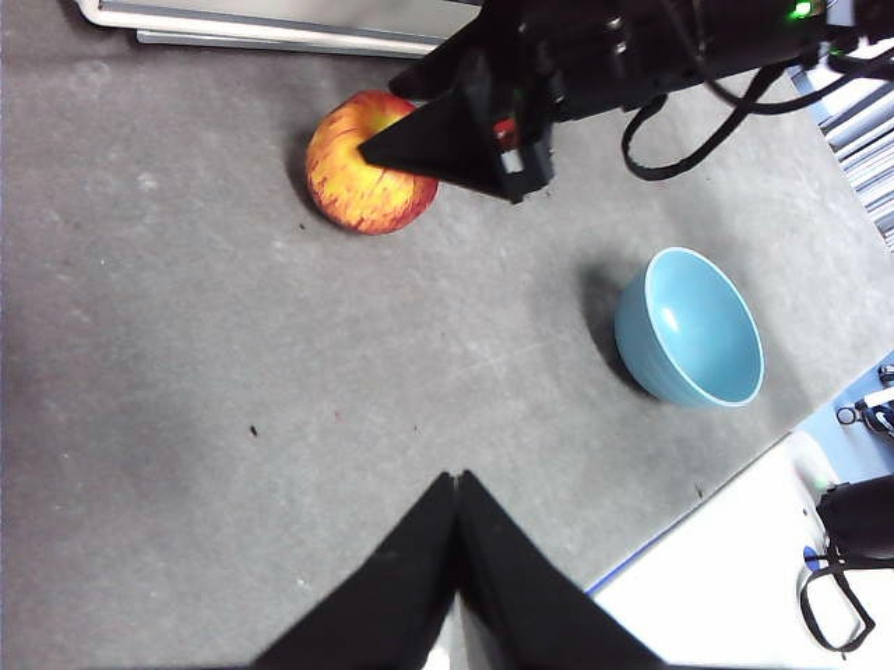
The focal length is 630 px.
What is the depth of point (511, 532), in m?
0.095
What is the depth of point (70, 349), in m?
0.273
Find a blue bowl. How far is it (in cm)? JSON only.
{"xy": [690, 328], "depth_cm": 50.8}
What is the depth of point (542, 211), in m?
0.491
